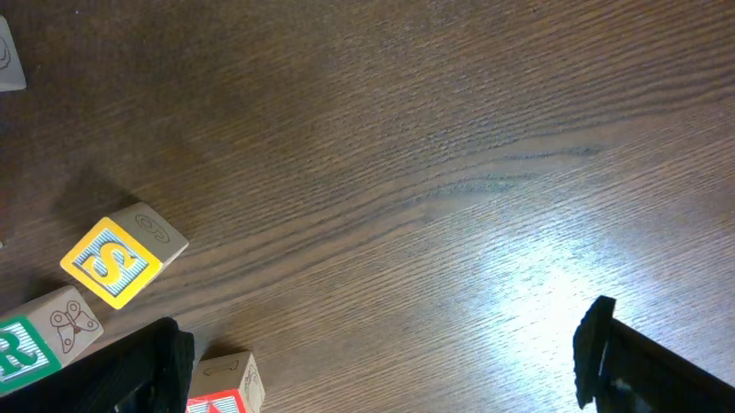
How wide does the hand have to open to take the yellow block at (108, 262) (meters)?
approx. 0.031 meters
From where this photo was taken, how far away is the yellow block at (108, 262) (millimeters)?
approx. 154 millimeters
